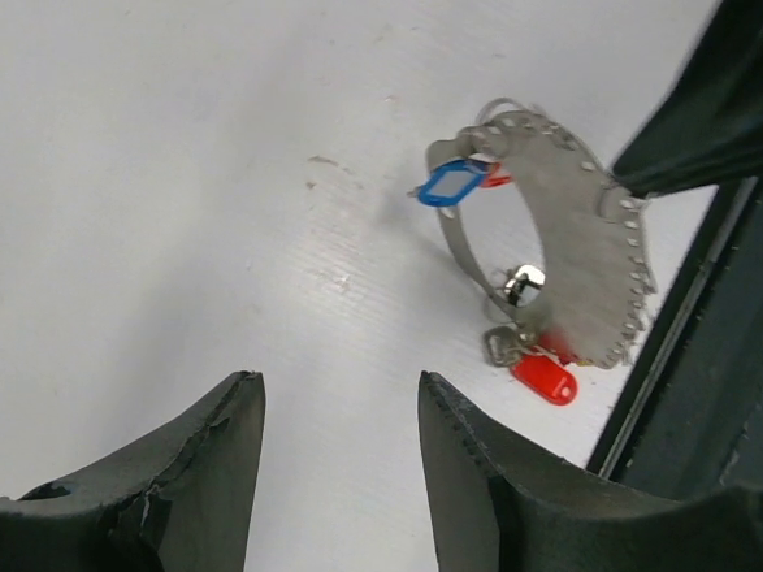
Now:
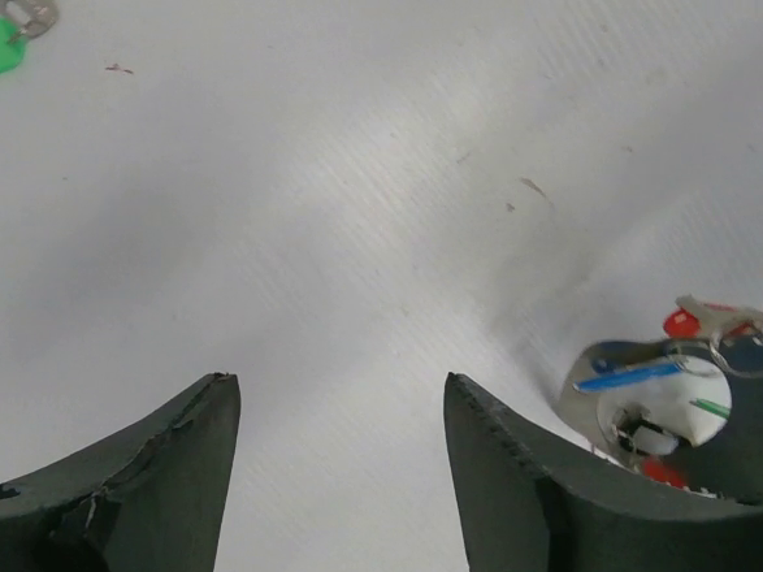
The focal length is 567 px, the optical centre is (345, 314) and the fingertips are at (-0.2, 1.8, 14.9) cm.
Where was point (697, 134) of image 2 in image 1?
[444, 64]
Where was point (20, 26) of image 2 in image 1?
out of view
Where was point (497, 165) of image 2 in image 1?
[283, 155]
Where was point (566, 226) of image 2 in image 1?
[367, 181]
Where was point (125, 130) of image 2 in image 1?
out of view
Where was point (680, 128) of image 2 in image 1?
[427, 64]
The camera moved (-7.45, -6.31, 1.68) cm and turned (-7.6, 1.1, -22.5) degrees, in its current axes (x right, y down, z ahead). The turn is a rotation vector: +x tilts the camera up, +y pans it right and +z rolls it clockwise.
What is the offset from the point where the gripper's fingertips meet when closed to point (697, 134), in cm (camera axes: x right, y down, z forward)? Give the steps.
In image 1: (444, 64)
Lens distortion: small
With the camera's turn undone = (444, 64) rotated by (7.6, -1.1, 22.5) degrees = (548, 32)
Parallax in x = 548 - 697 = -149 px
Pixels from centre = 548 - 345 = 203 px
Depth = (focal length * move right - pixels from centre * move ahead) / parallax = (567 * (-7.45) - 203 * 1.68) / (-149) = (-4224.15 - 341.04) / (-149) = -4565.19 / (-149) = 30.6 cm
Right of the camera ≈ 19.3 cm
Down from the camera ≈ -9.8 cm
Offset = (right, down, depth) - fingertips = (19.3, -9.8, 30.6) - (-0.2, 1.8, 14.9) = (19.5, -11.6, 15.7) cm
Between the fingers? no
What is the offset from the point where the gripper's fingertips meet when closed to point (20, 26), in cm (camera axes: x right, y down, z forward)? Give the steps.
In image 1: out of view, so can't triangulate
Depth ≈ 25.6 cm
Right of the camera ≈ -14.9 cm
Down from the camera ≈ -13.2 cm
Offset = (right, down, depth) - fingertips = (-14.9, -13.2, 25.6) - (-0.2, 1.8, 14.9) = (-14.7, -15.0, 10.7) cm
Between the fingers? no
